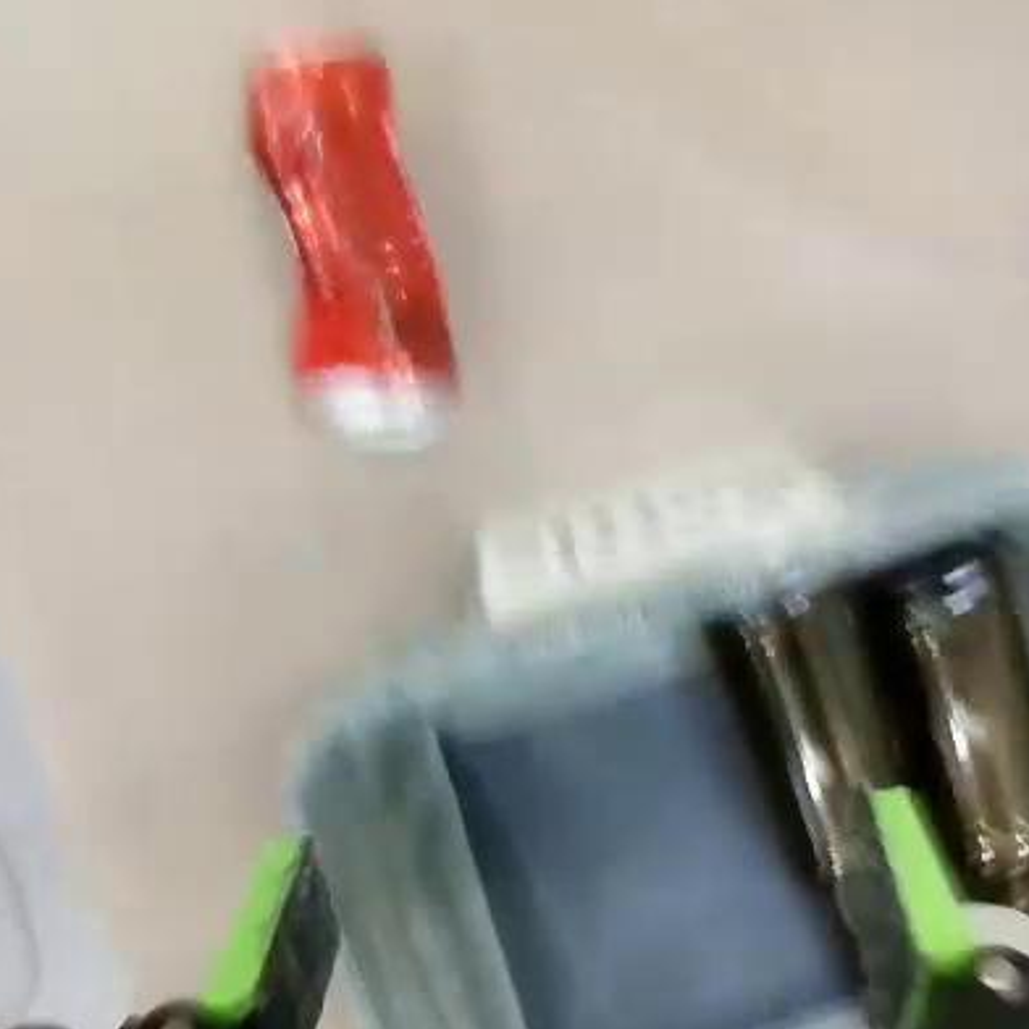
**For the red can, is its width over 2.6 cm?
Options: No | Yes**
Yes

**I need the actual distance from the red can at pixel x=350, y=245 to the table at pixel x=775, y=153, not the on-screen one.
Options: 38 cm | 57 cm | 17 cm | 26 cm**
17 cm

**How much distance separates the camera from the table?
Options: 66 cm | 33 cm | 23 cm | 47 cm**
33 cm

